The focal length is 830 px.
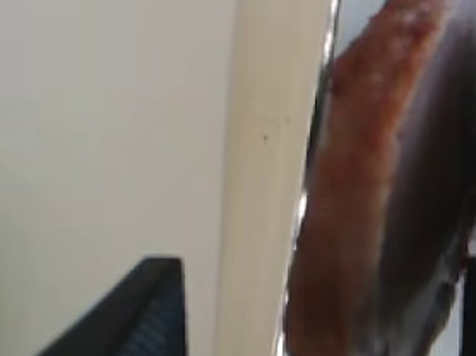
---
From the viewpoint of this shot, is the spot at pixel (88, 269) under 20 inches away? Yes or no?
yes
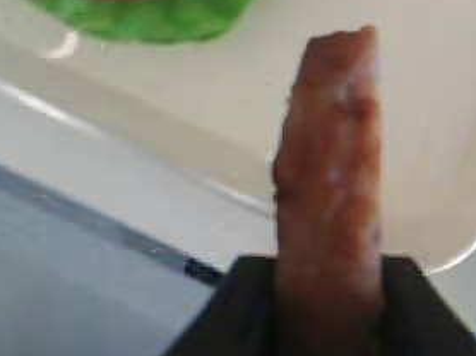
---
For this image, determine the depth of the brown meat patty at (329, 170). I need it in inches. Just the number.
4
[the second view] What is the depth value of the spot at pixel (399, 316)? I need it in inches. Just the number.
4
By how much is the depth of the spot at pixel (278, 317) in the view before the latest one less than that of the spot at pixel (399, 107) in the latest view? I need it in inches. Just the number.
2
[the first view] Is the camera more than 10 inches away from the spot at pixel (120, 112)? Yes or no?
no
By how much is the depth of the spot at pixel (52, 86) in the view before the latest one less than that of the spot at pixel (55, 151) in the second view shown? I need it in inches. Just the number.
4
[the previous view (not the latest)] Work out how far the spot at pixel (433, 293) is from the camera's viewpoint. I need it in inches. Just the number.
7
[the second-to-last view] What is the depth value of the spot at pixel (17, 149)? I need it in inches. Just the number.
9
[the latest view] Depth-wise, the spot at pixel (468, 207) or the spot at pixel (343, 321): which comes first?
spot at pixel (343, 321)
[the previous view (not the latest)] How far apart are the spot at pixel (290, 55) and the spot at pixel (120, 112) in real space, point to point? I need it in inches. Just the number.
2
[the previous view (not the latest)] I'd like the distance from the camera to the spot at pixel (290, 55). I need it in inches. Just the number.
8
